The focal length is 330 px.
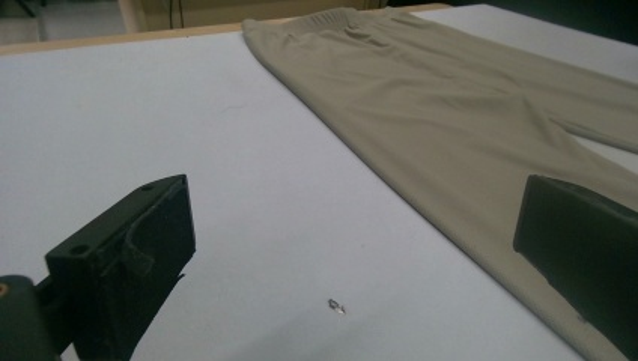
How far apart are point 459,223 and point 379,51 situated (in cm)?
26.5

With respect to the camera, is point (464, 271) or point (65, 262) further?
point (464, 271)

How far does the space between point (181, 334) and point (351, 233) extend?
9.0 cm

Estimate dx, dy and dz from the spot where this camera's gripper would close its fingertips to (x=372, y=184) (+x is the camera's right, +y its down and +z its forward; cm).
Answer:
(2.4, 0.0, 9.3)

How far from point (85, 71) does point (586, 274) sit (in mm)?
372

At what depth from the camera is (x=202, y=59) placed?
33.5 cm

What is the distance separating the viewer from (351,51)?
1.232 ft

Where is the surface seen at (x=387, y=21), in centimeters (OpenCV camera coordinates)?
(10.1, -23.4, 47.8)

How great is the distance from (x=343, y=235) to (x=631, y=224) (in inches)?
4.73

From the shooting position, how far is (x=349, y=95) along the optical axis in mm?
294

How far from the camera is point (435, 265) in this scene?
0.162 meters

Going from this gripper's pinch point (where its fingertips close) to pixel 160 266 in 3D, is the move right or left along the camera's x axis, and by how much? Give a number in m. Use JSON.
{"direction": "left", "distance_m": 0.046}

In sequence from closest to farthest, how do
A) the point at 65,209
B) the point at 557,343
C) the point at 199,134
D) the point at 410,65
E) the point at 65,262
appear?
1. the point at 65,262
2. the point at 557,343
3. the point at 65,209
4. the point at 199,134
5. the point at 410,65

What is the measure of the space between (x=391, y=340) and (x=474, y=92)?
264 mm

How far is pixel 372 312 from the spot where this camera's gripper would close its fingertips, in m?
0.063

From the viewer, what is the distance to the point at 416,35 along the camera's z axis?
1.464ft

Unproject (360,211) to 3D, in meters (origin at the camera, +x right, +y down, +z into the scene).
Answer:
(0.023, 0.017, 0.186)

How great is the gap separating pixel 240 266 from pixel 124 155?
11.7 cm

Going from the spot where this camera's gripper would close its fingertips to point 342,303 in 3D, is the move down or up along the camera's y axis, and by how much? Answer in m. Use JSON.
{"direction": "down", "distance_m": 0.051}

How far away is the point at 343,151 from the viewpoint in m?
0.228

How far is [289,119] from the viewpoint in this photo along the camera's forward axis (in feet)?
0.840

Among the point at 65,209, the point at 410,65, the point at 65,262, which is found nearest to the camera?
the point at 65,262

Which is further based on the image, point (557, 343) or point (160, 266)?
point (557, 343)

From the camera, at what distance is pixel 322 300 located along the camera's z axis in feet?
0.469

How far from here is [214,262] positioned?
0.153 meters

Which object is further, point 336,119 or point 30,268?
point 336,119

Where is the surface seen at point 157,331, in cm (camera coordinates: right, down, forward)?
(-6.3, 5.9, 12.7)
